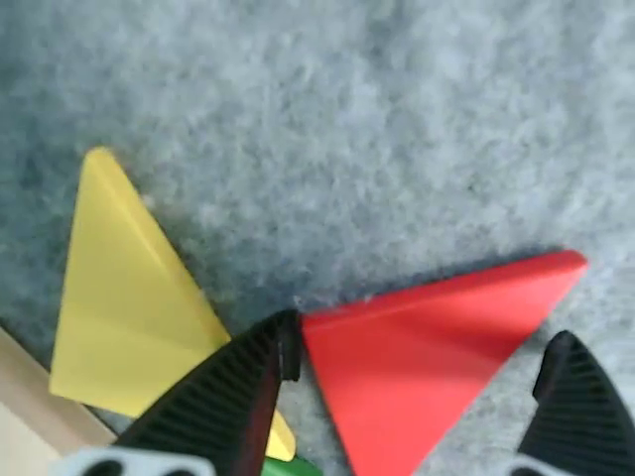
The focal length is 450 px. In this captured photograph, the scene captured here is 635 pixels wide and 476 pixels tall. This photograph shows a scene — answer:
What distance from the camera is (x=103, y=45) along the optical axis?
93 mm

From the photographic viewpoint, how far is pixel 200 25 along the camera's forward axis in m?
0.09

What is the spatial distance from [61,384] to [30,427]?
0.084 ft

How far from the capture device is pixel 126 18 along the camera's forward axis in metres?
0.09

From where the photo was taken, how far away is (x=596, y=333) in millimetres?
116

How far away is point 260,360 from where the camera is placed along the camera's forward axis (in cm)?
10.0

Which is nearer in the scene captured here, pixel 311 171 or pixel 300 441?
pixel 311 171

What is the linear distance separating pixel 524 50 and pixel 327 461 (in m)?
0.12

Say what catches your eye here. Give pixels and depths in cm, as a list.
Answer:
- yellow triangle (120, 298): 10.6 cm
- red triangle (446, 317): 10.5 cm

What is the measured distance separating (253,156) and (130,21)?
3.6cm

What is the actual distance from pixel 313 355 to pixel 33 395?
7.8 centimetres

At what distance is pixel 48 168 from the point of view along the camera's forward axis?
104 millimetres

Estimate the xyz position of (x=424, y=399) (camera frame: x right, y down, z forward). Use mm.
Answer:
(25, 42, 118)

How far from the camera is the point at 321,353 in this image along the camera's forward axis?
0.11 metres

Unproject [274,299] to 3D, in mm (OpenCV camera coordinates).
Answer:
(-14, 16, 116)

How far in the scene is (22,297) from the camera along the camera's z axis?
0.12m

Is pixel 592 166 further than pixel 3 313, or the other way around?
pixel 3 313

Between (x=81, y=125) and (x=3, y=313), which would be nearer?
(x=81, y=125)
